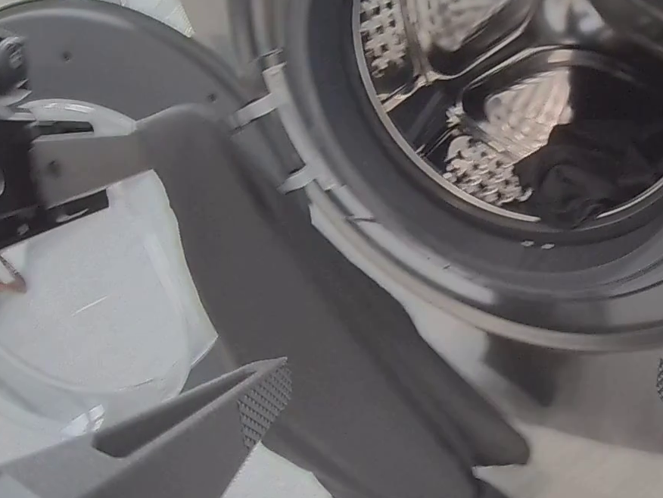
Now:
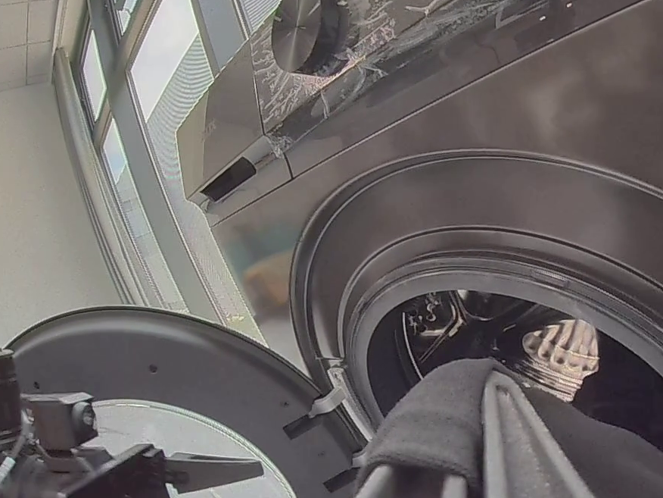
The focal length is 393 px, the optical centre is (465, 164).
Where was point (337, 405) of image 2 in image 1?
[271, 110]
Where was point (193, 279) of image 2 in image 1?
hidden
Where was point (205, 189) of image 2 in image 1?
out of view
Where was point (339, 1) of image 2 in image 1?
out of view
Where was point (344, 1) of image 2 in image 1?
out of view
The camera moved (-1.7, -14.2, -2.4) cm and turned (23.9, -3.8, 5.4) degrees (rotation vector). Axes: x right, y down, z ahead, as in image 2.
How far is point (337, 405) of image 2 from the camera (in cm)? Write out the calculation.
In image 1: (271, 110)
Lens distortion: too large to triangulate
Depth ~ 36.1 cm
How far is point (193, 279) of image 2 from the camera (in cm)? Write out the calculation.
In image 1: hidden, so can't triangulate
Depth ~ 208.5 cm
